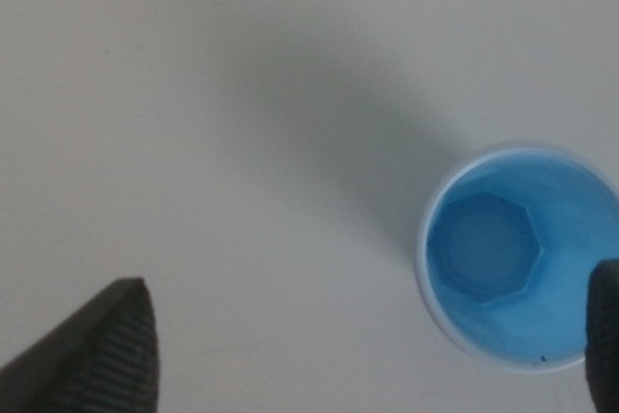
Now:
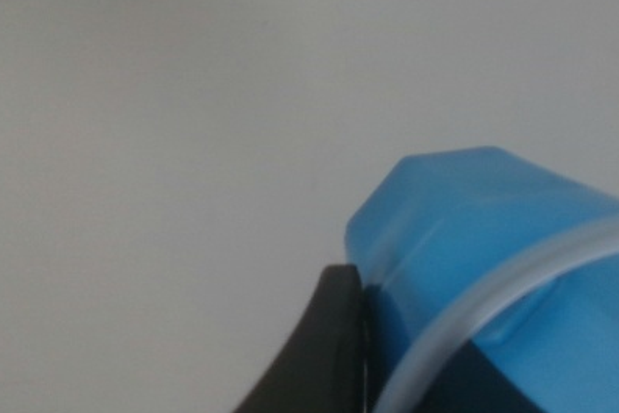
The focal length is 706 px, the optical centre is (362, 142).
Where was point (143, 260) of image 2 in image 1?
[348, 268]
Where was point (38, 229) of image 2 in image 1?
[280, 244]
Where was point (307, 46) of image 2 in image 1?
[457, 124]
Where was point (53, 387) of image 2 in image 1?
[282, 361]
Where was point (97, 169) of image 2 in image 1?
[321, 204]
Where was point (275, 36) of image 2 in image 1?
[437, 118]
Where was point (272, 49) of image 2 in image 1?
[435, 126]
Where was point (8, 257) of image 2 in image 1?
[260, 263]
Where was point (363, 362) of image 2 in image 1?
on the gripper
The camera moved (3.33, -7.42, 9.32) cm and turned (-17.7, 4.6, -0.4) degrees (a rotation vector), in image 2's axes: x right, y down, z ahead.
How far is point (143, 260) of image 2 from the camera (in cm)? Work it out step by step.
Match in image 1: (348, 268)
Lens distortion: small
With the camera's turn undone = (348, 268) rotated by (17.7, -4.6, 0.4) degrees = (291, 48)
Parallax in y = 48 - 260 = -212 px
Pixels from centre = 48 - 142 = -94 px
Depth = (focal length * move down - pixels from centre * move ahead) / parallax = (706 * (-7.42) - (-94) * 9.32) / (-212) = (-5238.52 - (-876.08)) / (-212) = -4362.44 / (-212) = 20.6 cm
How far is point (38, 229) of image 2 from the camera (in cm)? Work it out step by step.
Match in image 1: (280, 244)
Lens distortion: small
With the camera's turn undone = (280, 244) rotated by (17.7, -4.6, 0.4) degrees = (221, 23)
Parallax in y = 23 - 229 = -206 px
Pixels from centre = 23 - 142 = -119 px
Depth = (focal length * move down - pixels from centre * move ahead) / parallax = (706 * (-7.42) - (-119) * 9.32) / (-206) = (-5238.52 - (-1109.08)) / (-206) = -4129.44 / (-206) = 20.0 cm
